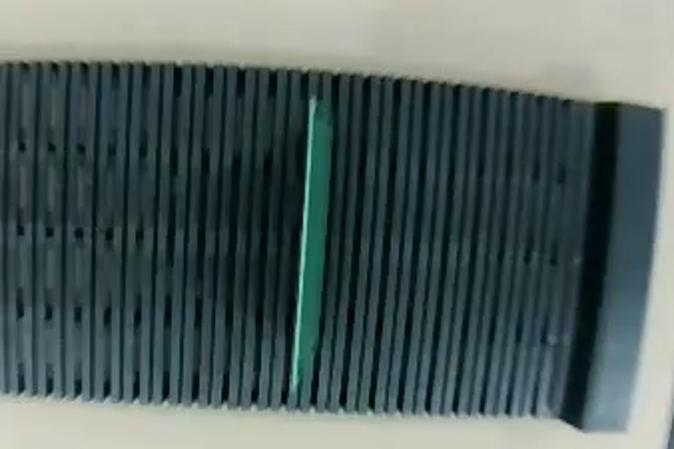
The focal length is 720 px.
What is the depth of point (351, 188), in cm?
35.6
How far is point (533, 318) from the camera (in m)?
0.368
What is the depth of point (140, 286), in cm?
36.6
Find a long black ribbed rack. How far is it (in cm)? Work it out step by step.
Location: (54, 230)
Edge pixels: (202, 404), (219, 67)
Span in pixels = √((219 − 202)² + (404 − 67)²) = 337 px
Real span ≈ 17.5 cm
Depth = focal length × real span ÷ span in pixels = 720 × 17.5 ÷ 337 = 37.4 cm
